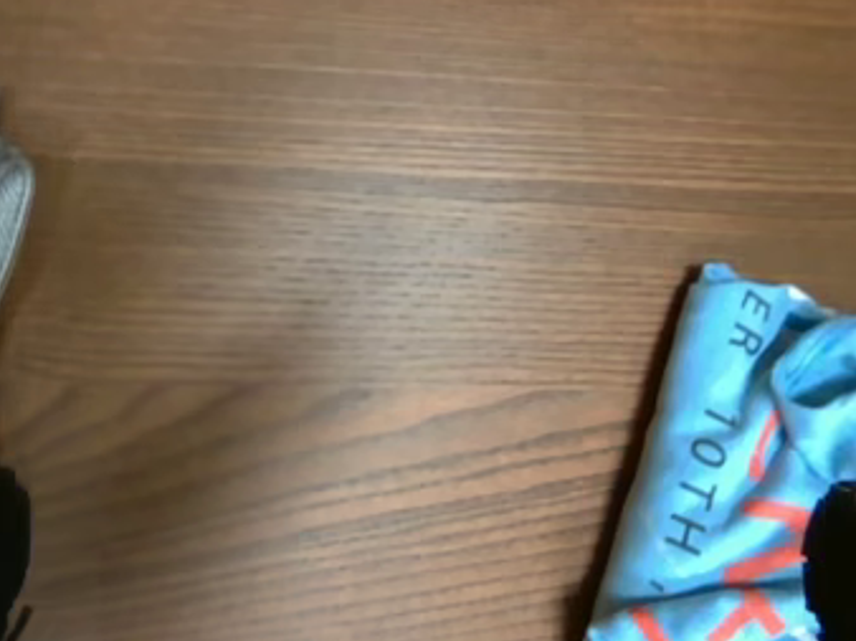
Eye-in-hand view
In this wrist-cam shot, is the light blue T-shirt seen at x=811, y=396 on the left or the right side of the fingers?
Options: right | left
right
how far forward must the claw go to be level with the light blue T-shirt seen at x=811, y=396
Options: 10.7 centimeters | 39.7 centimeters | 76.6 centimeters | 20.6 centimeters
20.6 centimeters
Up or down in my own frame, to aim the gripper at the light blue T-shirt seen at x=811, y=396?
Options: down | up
down
